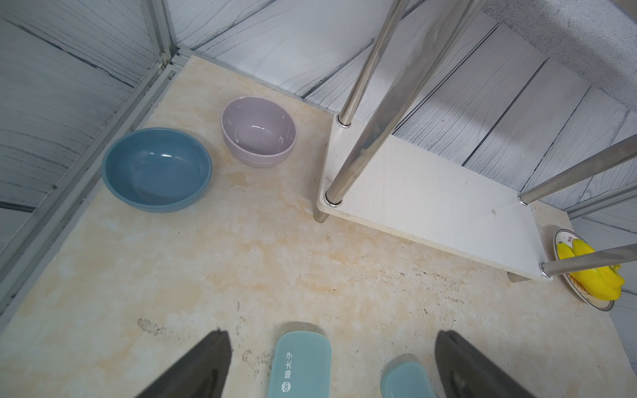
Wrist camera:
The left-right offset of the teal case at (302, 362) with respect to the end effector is 3.1cm to the left.
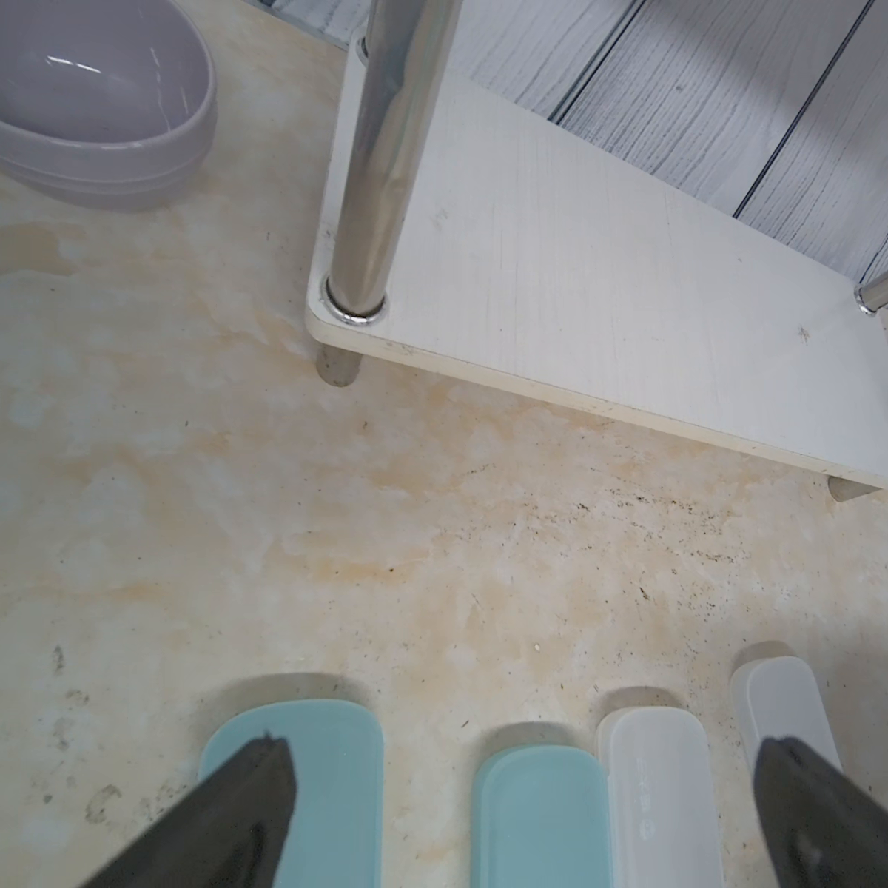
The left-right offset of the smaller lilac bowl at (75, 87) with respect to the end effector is 21.8cm to the left.
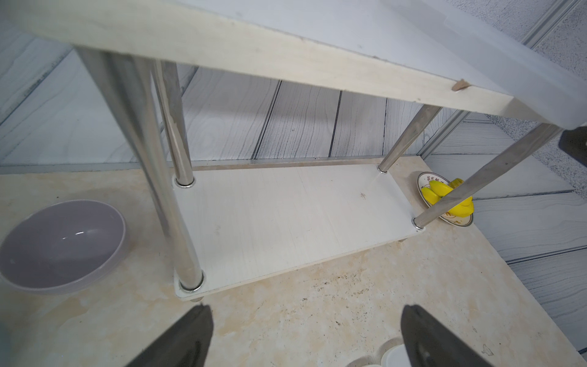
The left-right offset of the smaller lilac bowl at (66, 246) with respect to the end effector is 31.7cm to the left.
